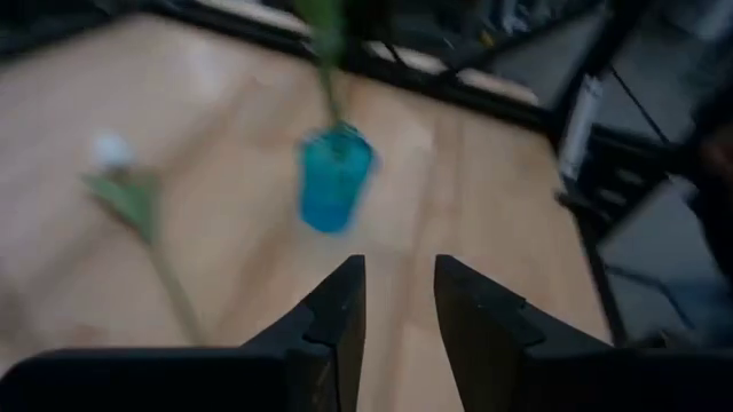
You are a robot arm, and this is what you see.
I'm wondering how far the blue vase located at (333, 181) is from the spot at pixel (537, 177). Measure in inches. Write numbers in words.
Answer: thirteen inches
how far is the spot at pixel (313, 68) from the spot at pixel (155, 330) in real life
Measure in inches. Write numbers in words.
Answer: nineteen inches
I'm trying to tell which is farther from the camera, the blue vase located at (333, 181) or the spot at pixel (537, 177).
Answer: the spot at pixel (537, 177)
Quick check: how far is the spot at pixel (57, 76) from the spot at pixel (105, 247) in inches? Write numbers in words.
Answer: twelve inches
So which is further, the spot at pixel (178, 140) or the spot at pixel (105, 247)?
Answer: the spot at pixel (178, 140)
